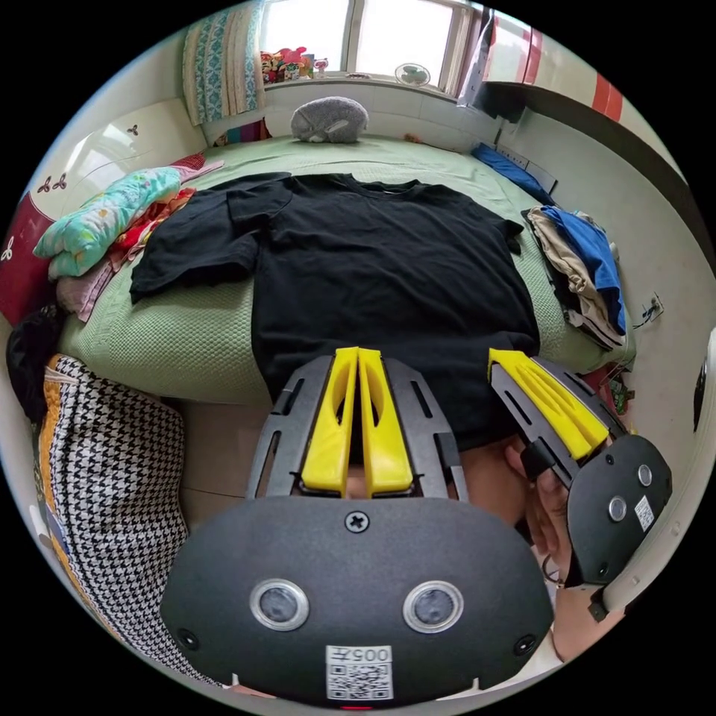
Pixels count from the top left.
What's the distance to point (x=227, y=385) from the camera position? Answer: ~296mm
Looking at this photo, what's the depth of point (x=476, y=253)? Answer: ~343mm
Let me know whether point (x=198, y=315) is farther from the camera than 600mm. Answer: nope
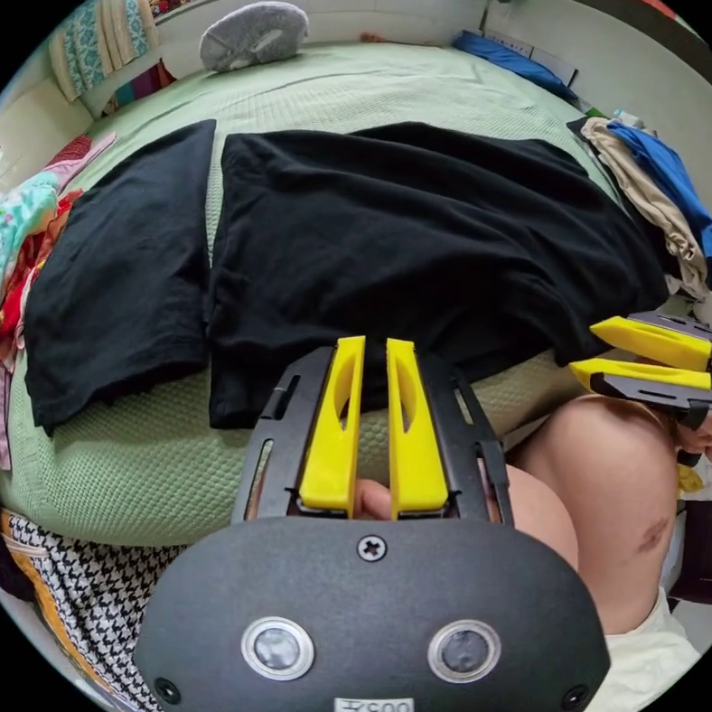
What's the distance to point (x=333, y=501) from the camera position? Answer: ~63mm
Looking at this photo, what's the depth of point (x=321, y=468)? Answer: ~71mm
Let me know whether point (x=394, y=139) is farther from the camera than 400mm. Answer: nope
